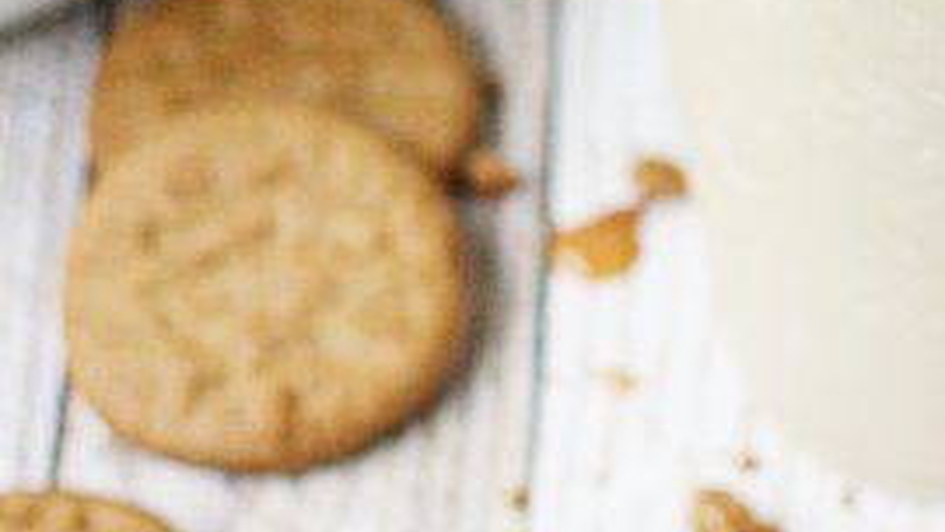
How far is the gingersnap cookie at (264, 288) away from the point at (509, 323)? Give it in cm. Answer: Approx. 3.6 cm
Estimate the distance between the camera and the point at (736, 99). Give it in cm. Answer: Approx. 66.5 cm
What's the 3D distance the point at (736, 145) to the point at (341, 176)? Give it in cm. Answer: Approx. 8.1 cm
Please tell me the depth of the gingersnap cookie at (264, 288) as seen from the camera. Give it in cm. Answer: Approx. 71.5 cm
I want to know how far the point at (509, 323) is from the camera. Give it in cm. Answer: Approx. 72.8 cm
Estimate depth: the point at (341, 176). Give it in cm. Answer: Approx. 73.0 cm
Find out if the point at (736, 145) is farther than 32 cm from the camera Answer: Yes
